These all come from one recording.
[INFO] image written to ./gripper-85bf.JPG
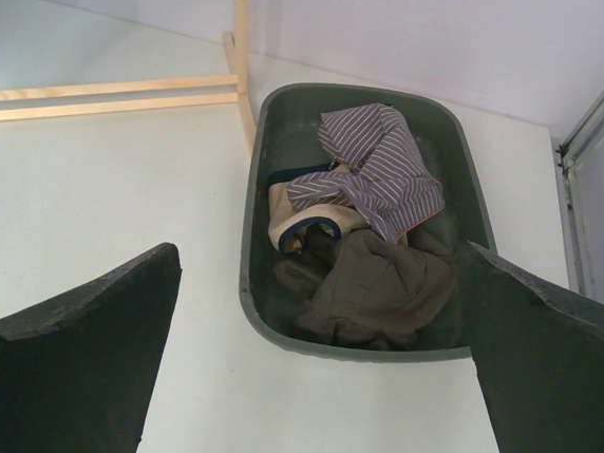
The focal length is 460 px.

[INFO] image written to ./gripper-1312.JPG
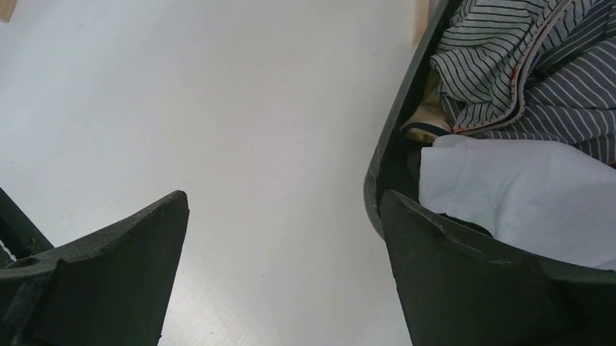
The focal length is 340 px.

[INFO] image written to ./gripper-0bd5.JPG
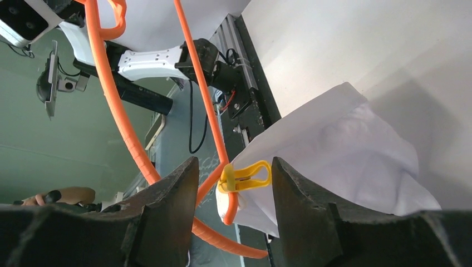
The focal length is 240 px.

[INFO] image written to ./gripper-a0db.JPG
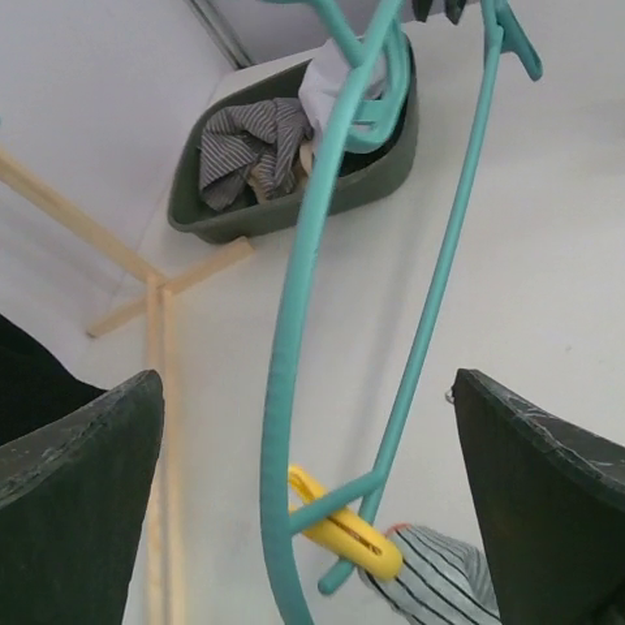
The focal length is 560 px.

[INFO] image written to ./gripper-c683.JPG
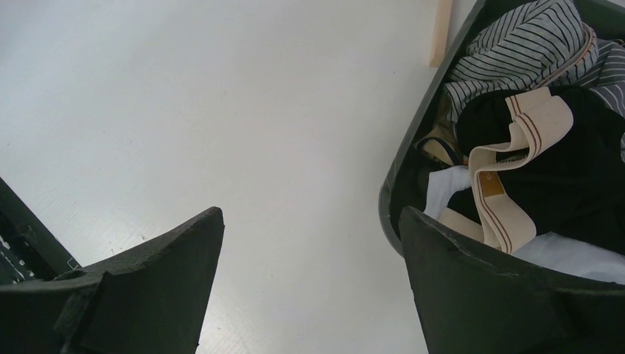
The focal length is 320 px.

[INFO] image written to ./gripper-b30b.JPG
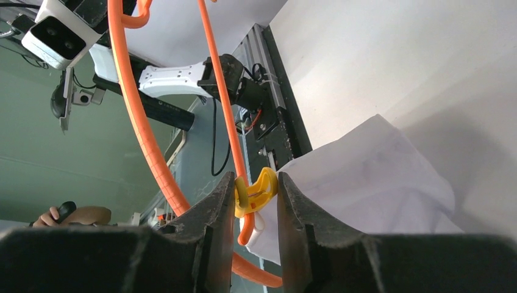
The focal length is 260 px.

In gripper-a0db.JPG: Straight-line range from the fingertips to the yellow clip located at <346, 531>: 71 mm.
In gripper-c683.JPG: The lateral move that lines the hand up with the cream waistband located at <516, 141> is 153 mm right.
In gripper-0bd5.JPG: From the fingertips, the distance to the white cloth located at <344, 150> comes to 116 mm.
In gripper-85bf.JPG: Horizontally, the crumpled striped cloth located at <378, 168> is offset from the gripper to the right.
